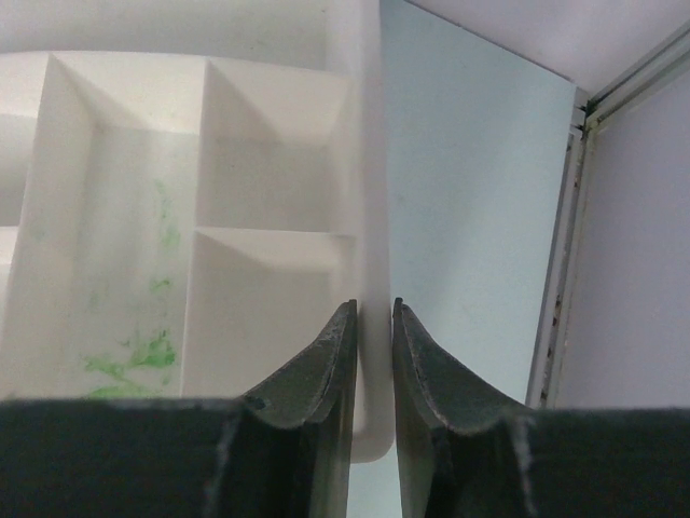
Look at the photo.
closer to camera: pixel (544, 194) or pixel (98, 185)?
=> Pixel (98, 185)
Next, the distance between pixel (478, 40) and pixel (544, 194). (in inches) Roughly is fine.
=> 8 in
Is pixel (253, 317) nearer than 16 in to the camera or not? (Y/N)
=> Y
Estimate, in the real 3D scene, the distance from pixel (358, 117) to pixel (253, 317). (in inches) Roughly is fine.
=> 3 in
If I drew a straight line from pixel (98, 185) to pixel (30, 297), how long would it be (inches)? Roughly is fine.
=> 2 in
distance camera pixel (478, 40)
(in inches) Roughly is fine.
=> 21 in
